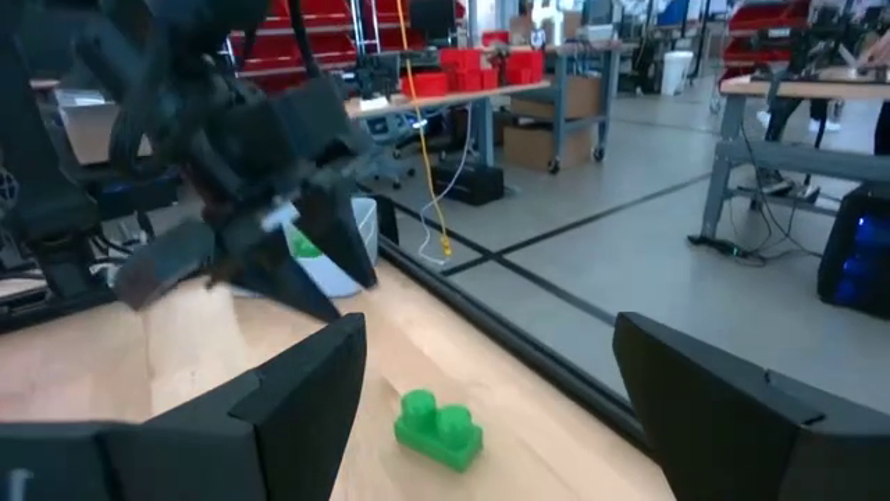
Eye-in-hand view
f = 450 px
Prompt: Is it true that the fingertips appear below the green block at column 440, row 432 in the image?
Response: no

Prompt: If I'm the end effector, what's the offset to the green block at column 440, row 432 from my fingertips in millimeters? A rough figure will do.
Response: 16mm to the left, 178mm down and 160mm forward

